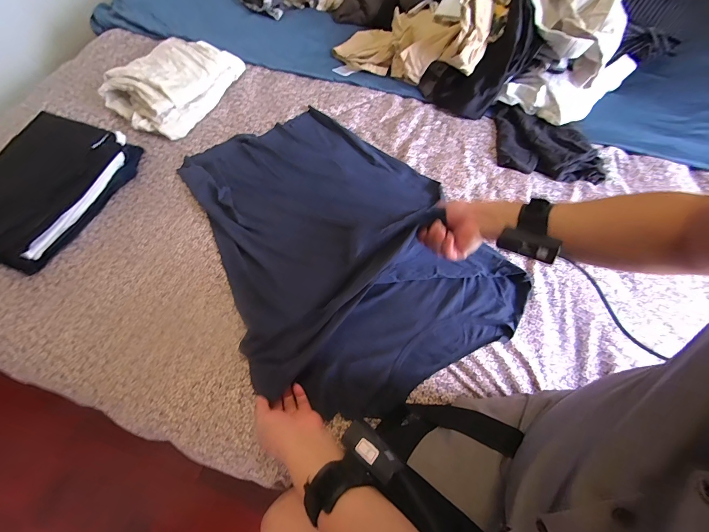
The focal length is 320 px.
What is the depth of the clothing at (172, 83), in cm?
75.4
